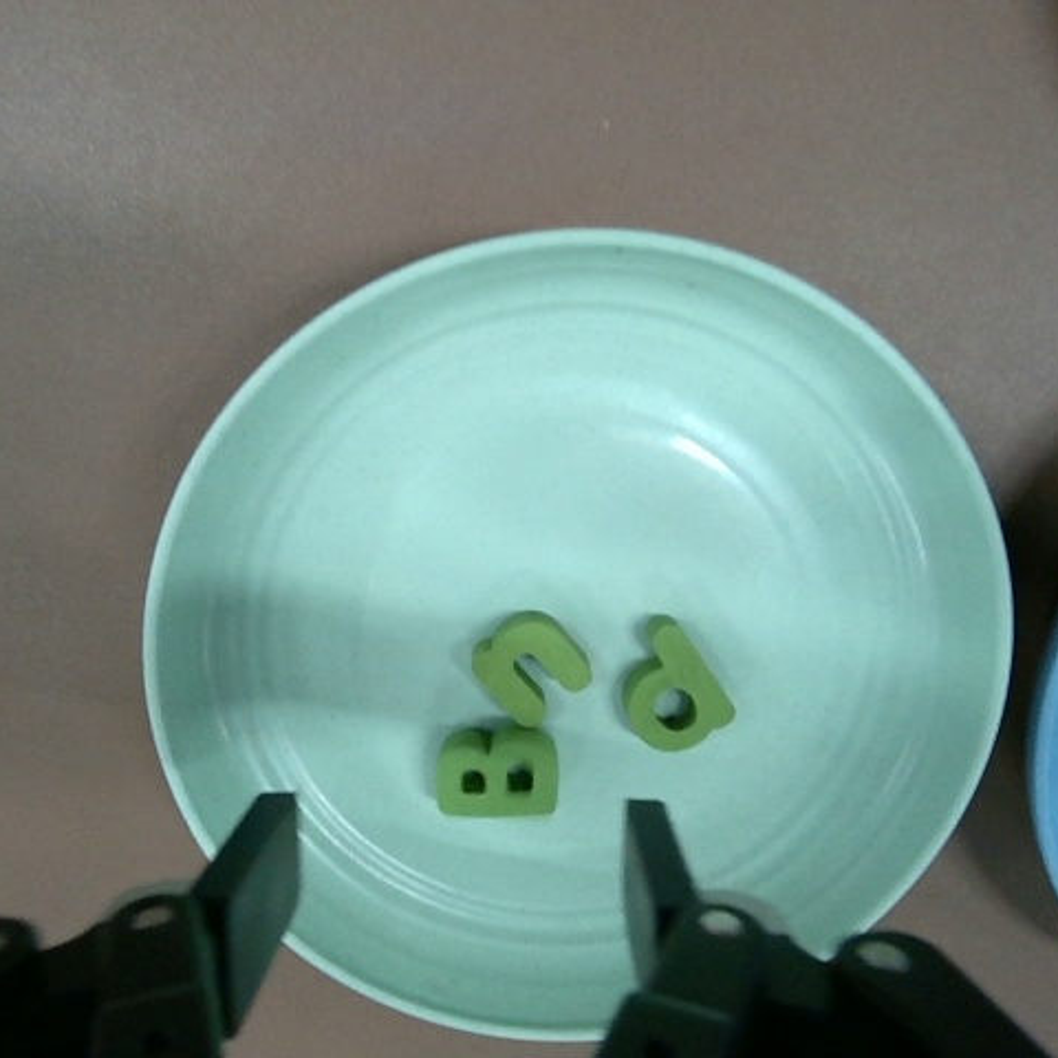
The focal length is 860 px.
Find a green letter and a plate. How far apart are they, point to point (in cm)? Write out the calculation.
Green letter: at (699, 710), depth ≈ 20.9 cm
Plate: at (607, 430), depth ≈ 19.9 cm
Offset in the image plane ≈ 7.1 cm
Depth offset = 20.9 - 19.9 = 1.0 cm
Total distance = √(offset in the image plane² + depth offset²) = √(7.1² + 1.0²) = 7.2 cm
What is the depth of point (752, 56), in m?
0.186
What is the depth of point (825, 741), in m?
0.215
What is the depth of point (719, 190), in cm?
19.3
